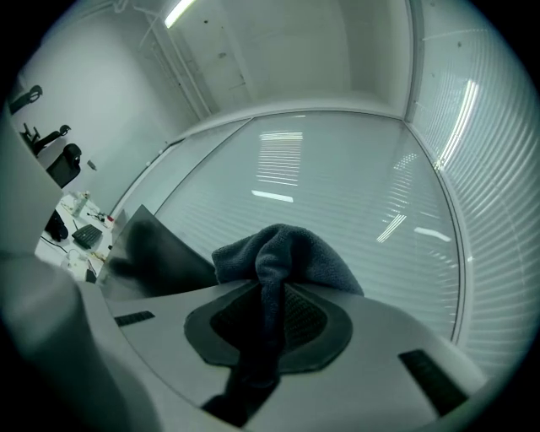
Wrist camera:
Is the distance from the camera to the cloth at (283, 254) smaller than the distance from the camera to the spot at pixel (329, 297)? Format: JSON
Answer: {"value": false}
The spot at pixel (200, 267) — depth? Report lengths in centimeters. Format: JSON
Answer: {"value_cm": 14.0}
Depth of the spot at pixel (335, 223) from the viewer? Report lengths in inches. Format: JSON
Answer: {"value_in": 12.7}
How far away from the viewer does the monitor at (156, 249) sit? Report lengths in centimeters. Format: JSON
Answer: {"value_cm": 17.5}
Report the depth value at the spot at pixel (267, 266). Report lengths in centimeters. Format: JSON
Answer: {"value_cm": 9.3}
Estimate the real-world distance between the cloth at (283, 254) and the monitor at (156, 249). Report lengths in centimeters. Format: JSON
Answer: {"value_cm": 22.7}
